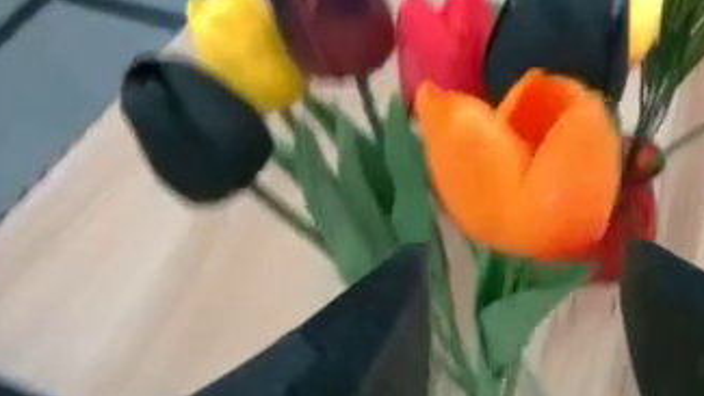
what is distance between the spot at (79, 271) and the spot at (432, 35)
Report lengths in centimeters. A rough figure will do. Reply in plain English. The real-world distance between the spot at (79, 271) and the spot at (432, 35) is approximately 24 cm.
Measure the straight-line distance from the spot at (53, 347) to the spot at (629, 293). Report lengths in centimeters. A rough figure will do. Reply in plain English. As the crow flies, the spot at (53, 347) to the spot at (629, 293) is 30 cm.
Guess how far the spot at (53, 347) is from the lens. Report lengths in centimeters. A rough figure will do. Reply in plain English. As far as I can tell, the spot at (53, 347) is 34 cm from the camera.
